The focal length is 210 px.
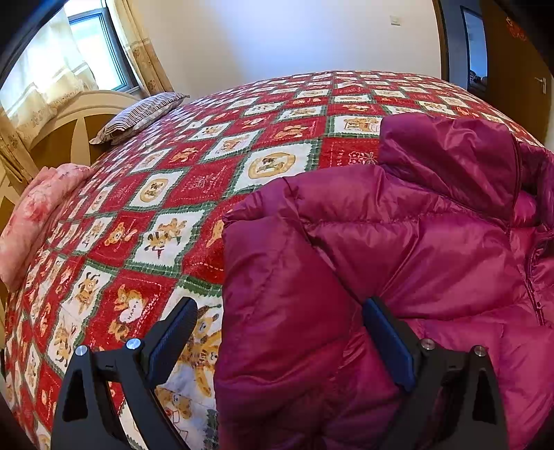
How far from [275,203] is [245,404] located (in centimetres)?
10.5

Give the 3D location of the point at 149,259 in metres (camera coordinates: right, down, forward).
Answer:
(-0.126, 0.020, 0.180)

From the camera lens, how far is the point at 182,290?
13.9 cm

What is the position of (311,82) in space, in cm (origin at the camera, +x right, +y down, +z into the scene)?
(11.1, -52.7, 57.7)

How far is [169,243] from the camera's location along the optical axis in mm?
186

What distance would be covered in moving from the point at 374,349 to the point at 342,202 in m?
0.080

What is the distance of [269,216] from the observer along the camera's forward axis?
120 mm

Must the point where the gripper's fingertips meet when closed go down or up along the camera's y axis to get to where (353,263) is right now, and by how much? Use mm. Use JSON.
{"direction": "up", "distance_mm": 21}

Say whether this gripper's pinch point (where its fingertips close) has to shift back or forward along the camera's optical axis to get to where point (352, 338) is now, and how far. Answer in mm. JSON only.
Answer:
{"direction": "back", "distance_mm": 35}

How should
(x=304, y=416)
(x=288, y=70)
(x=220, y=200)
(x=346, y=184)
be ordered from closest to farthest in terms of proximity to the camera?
1. (x=304, y=416)
2. (x=346, y=184)
3. (x=220, y=200)
4. (x=288, y=70)

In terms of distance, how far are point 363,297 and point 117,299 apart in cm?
20.7

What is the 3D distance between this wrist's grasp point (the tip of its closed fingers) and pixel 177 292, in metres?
0.075

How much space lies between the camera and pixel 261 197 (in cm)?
13.3

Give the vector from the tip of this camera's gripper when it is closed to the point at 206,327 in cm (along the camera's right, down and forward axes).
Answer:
(-4.5, 2.0, -1.3)

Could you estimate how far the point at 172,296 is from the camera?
0.139 meters

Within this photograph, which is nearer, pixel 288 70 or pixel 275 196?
pixel 275 196

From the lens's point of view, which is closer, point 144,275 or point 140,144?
point 144,275

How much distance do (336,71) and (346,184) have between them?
1.029 m

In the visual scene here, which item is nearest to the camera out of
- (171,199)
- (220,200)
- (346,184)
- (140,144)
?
(346,184)

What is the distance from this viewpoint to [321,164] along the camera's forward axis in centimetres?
19.6

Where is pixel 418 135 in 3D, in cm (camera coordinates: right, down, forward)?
(9.9, -7.3, 11.5)

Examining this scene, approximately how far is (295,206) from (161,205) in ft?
0.654

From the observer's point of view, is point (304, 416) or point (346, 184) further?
point (346, 184)

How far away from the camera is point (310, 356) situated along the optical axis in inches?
3.22

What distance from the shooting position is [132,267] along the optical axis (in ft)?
0.585

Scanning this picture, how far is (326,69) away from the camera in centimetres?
138.6

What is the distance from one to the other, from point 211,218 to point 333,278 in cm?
12.9
